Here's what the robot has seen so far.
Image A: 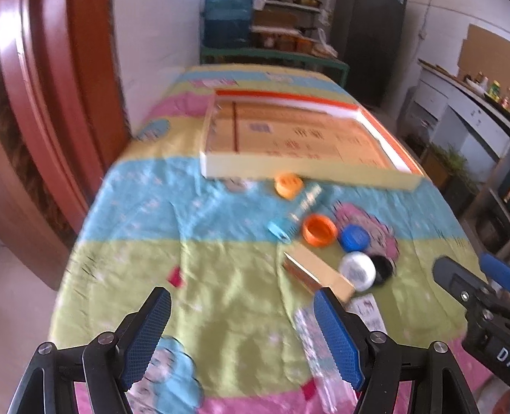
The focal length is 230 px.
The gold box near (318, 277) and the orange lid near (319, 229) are 59 millimeters apart.
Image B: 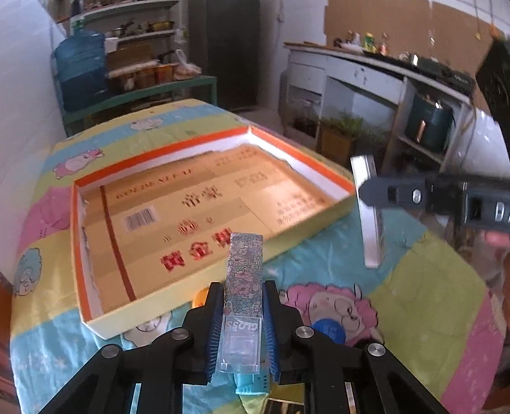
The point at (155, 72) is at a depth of 983 millimeters.
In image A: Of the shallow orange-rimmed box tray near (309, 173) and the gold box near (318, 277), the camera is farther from the shallow orange-rimmed box tray.
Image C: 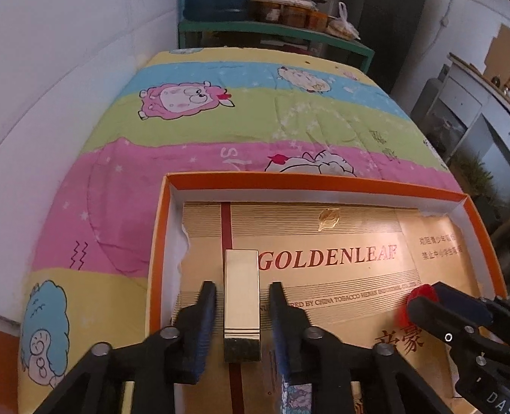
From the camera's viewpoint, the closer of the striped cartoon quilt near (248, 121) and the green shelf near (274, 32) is the striped cartoon quilt.
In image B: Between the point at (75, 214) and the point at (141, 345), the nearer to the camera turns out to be the point at (141, 345).
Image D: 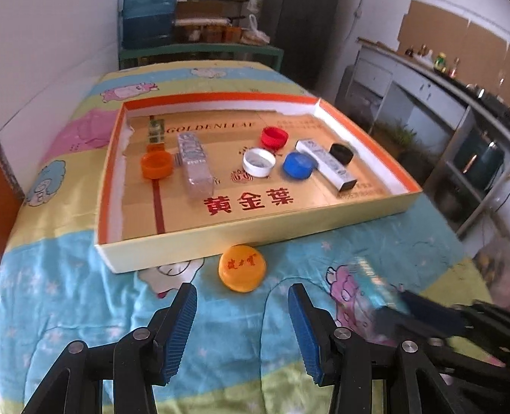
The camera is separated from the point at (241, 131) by 277 millimeters.
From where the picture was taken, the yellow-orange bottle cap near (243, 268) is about 140 millimeters away.
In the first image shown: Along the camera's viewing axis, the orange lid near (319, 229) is 213 millimeters out.
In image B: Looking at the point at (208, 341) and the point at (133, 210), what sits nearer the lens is the point at (208, 341).
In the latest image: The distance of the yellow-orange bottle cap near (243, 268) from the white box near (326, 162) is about 155 millimeters.
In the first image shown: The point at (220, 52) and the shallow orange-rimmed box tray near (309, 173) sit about 1099 millimeters from each other.
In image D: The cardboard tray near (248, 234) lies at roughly 148 millimeters from the camera.
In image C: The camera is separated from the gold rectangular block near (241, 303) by 107 millimeters.
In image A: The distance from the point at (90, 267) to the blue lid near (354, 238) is 242 millimeters.
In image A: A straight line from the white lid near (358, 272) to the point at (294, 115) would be 309 millimeters long.
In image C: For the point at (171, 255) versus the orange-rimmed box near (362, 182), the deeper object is the orange-rimmed box near (362, 182).
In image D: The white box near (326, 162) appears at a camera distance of 239 millimeters.
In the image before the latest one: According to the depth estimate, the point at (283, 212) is 162 millimeters from the camera.
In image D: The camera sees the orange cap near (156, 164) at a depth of 195 millimeters.
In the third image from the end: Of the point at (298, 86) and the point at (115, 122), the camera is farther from the point at (298, 86).
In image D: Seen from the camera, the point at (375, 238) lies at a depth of 191 millimeters.
